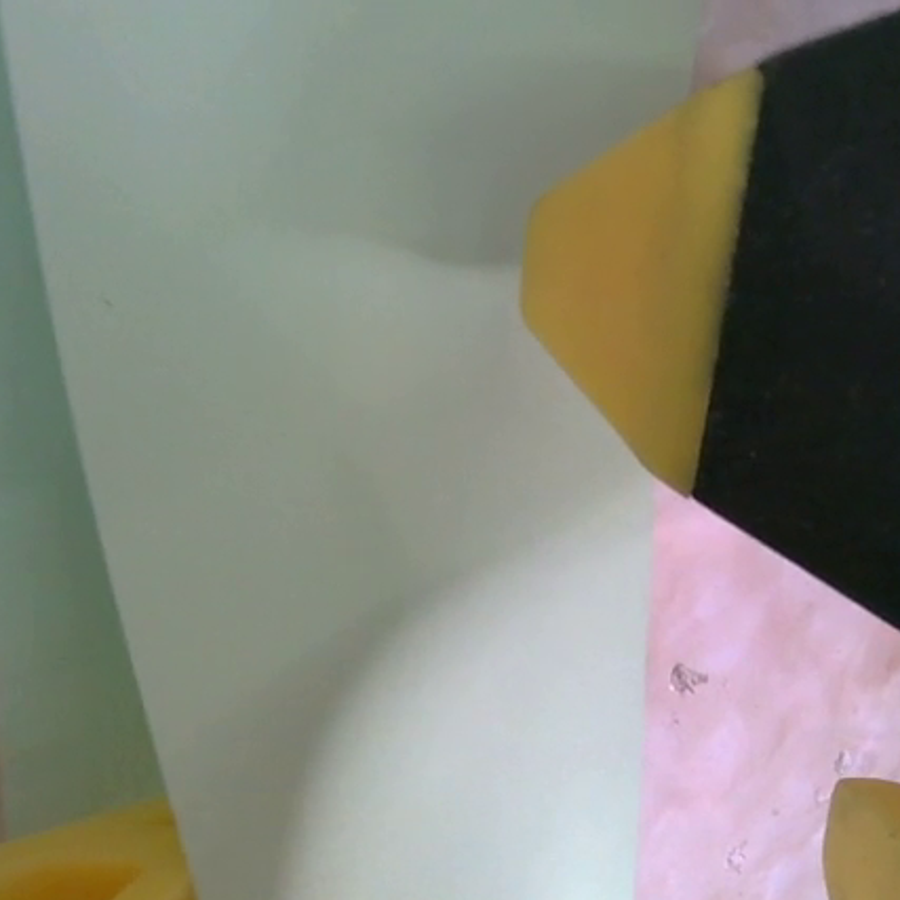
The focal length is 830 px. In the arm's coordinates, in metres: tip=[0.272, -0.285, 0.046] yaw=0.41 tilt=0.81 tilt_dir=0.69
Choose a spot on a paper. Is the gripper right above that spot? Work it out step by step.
Paper: pixel (374, 525)
Where the gripper would land: (402, 715)
Gap right in the image ≈ -0.002 m
Gap up in the image ≈ 0.027 m
Image right, in the arm's axes = (cos(yaw), sin(yaw)) = (cos(0.41), sin(0.41)) = (0.917, 0.399)
Image up, in the arm's axes = (-sin(yaw), cos(yaw)) = (-0.399, 0.917)
Move = gap right × image right + gap up × image up = -0.002 × (0.917, 0.399) + 0.027 × (-0.399, 0.917) = (-0.013, 0.024) m
New position = tip + move = (0.272, -0.285) + (-0.013, 0.024) = (0.259, -0.261) m
Length of the move = √((-0.013)² + 0.024²) = 0.027 m
Lined up (within 0.02 m)? 0.027 ≥ 0.02, so no
